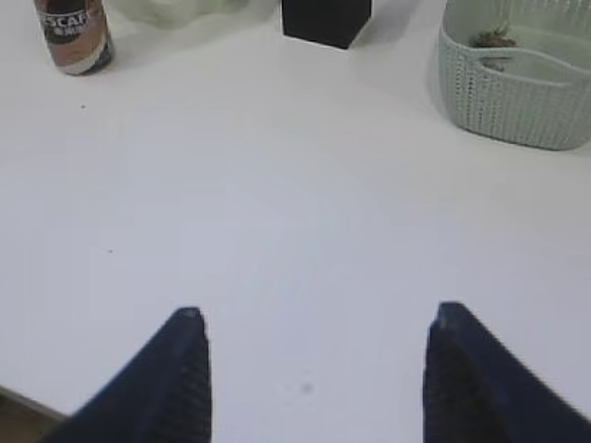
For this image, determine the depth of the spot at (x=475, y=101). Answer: approx. 563 millimeters
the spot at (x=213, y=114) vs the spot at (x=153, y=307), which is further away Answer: the spot at (x=213, y=114)
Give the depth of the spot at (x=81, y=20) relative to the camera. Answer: approx. 634 millimeters
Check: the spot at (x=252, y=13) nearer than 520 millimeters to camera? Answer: no
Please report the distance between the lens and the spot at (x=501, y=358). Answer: approx. 97 millimeters
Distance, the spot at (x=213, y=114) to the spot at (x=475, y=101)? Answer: approx. 226 millimeters
